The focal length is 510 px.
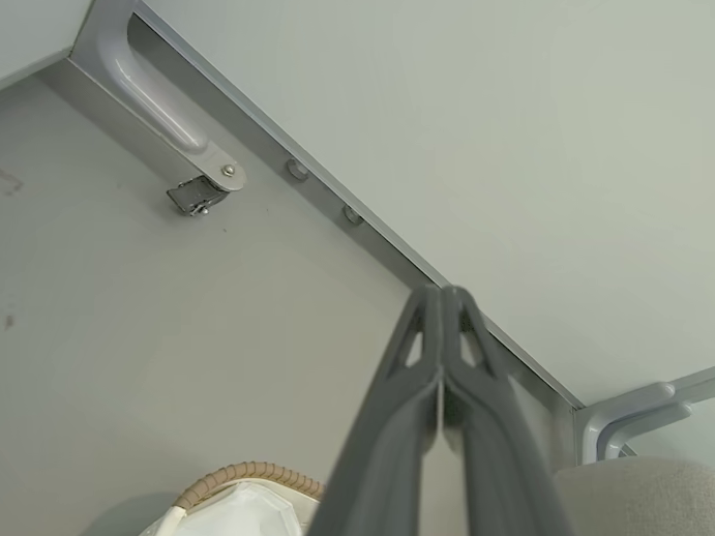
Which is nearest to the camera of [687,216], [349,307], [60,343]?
[60,343]

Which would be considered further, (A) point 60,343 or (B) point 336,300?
(B) point 336,300

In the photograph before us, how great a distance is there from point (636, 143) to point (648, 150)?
0.02 m

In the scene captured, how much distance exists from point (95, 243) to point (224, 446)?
24.5 cm

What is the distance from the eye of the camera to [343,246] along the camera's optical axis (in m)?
0.78

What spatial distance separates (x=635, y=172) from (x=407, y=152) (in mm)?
286

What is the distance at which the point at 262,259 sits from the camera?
674mm

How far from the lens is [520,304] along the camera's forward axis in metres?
0.77

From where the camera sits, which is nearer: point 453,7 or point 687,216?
point 453,7

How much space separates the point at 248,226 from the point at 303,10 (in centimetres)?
27.0

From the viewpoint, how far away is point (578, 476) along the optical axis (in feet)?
2.06

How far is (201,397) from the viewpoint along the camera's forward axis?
54.0 centimetres

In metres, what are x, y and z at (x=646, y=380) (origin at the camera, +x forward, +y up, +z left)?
(0.799, -0.192, -0.493)

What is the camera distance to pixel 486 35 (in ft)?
1.74

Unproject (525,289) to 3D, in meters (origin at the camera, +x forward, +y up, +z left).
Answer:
(0.746, -0.032, -0.257)

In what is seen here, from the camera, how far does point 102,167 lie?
0.59m

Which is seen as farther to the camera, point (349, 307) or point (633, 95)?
point (349, 307)

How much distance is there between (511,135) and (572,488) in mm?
460

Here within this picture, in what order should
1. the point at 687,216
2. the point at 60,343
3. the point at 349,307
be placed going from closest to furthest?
the point at 60,343 < the point at 687,216 < the point at 349,307

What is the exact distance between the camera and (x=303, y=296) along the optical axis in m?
0.69

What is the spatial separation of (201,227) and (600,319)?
0.59 m

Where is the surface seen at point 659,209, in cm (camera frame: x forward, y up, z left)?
(59.7, 7.6, -38.5)

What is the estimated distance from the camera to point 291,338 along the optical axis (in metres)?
0.64
